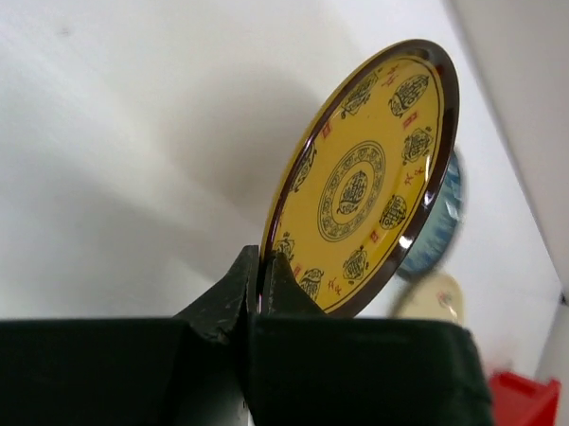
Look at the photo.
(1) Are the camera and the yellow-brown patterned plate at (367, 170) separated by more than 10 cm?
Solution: yep
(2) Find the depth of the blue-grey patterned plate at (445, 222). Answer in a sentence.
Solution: The camera is separated from the blue-grey patterned plate at (445, 222) by 41.7 cm.
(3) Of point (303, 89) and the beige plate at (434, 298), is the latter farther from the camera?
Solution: yep
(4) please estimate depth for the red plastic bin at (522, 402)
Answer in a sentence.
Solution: The camera sees the red plastic bin at (522, 402) at a depth of 52.6 cm.
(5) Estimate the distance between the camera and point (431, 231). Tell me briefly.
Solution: The camera depth at point (431, 231) is 40.4 cm.
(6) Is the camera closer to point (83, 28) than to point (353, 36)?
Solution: yep
